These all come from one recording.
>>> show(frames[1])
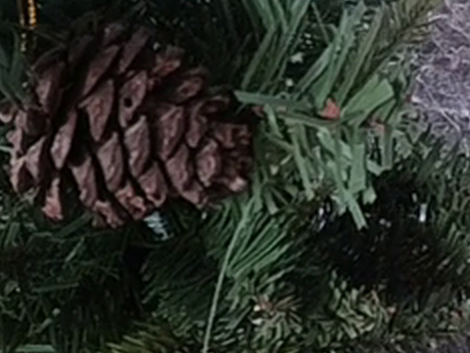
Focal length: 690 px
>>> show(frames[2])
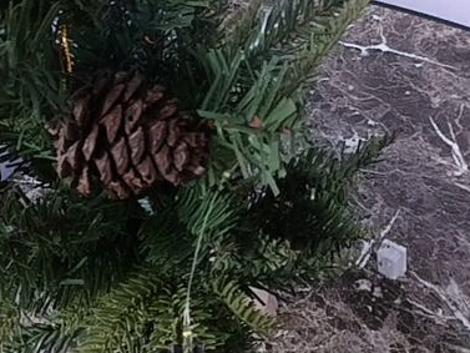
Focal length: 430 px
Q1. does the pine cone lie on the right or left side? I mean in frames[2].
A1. Left.

